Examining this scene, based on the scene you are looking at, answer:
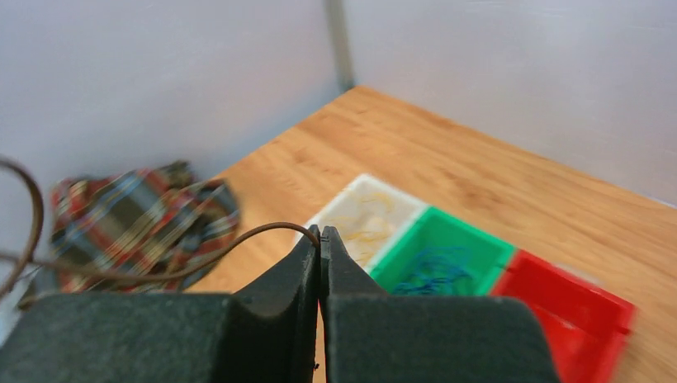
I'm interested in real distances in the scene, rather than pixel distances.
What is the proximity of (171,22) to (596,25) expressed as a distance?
0.63m

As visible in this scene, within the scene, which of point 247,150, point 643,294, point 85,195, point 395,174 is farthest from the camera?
point 247,150

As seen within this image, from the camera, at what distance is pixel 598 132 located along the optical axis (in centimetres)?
52.9

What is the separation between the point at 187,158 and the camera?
715 mm

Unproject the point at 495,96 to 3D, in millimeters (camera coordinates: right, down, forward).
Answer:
(280, -170, 629)

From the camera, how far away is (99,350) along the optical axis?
3.1cm

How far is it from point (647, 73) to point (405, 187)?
35.6cm

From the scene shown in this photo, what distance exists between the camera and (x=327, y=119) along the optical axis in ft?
2.65

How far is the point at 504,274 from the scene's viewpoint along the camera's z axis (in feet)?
1.31

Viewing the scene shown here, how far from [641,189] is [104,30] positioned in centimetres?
84.2

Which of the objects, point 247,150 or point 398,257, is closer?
point 398,257

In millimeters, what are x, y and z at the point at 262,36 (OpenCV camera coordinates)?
(-150, -306, 697)

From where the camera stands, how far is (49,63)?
19.94 inches

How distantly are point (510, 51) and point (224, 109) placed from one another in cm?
53.4

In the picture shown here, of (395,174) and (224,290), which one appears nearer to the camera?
(224,290)

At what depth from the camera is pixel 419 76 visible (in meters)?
0.74

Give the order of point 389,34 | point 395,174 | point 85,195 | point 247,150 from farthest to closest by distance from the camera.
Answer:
1. point 247,150
2. point 389,34
3. point 395,174
4. point 85,195

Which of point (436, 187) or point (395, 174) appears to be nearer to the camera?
point (436, 187)

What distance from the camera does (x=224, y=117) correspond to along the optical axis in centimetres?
72.8

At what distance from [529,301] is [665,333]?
13.9 centimetres

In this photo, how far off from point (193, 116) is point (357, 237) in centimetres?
40.1

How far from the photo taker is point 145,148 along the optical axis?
0.65 meters

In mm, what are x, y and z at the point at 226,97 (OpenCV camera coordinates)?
(-225, -188, 710)
